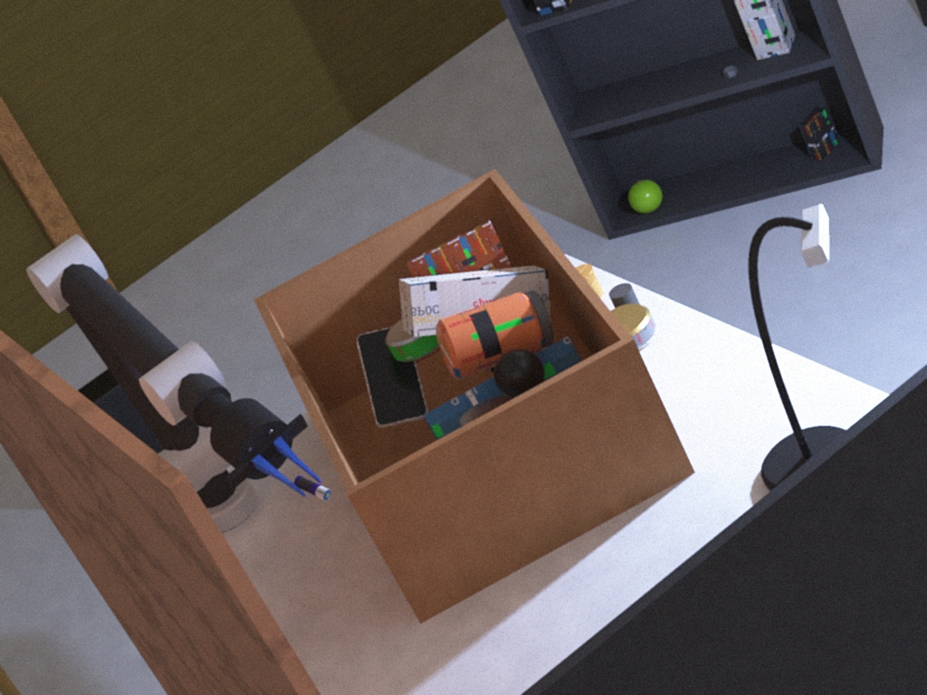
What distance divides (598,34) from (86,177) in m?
1.479

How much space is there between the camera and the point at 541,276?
302.1cm

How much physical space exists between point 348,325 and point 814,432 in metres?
0.800

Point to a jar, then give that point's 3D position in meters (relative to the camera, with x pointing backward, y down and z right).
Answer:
(492, 332), at (-2.923, -0.020, 0.039)

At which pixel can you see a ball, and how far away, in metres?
[518, 372], 2.875 metres

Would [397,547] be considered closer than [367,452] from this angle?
Yes

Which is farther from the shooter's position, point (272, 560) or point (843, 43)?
point (843, 43)

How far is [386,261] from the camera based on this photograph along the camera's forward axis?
325.8cm

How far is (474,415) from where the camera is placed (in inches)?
114.65

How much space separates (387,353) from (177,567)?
2.598ft

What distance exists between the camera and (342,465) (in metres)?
2.780

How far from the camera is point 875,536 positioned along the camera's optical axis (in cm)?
264.0

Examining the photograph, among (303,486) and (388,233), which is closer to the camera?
(303,486)

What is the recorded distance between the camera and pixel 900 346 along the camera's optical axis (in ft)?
13.596

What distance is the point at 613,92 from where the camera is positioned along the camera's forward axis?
481.4cm

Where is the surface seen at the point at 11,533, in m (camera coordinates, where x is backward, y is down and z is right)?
(-4.941, 0.412, -1.002)

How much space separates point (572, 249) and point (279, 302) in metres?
1.774

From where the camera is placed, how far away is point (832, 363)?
4.188 m

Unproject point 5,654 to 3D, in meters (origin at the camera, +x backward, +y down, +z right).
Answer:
(-4.552, 0.628, -0.935)
